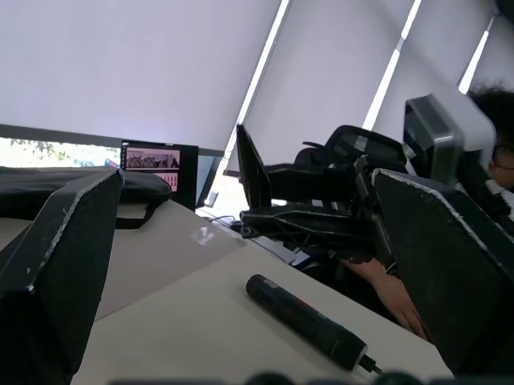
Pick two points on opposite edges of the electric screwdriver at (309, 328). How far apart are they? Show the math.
Real span ≈ 3.7 cm
Opposite edges: (303, 337), (321, 314)
Span in pixels = √((321 − 303)² + (337 − 314)²) = 29 px
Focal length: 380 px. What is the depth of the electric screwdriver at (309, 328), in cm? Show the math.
Depth = focal length × real span / span in pixels = 380 × 3.7 / 29 = 48.5 cm
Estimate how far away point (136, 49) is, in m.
0.987
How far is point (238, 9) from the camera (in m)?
1.205
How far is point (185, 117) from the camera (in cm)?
121.8
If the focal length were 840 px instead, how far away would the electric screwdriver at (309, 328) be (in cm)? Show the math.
Depth = focal length × real span / span in pixels = 840 × 3.7 / 29 = 107.2 cm
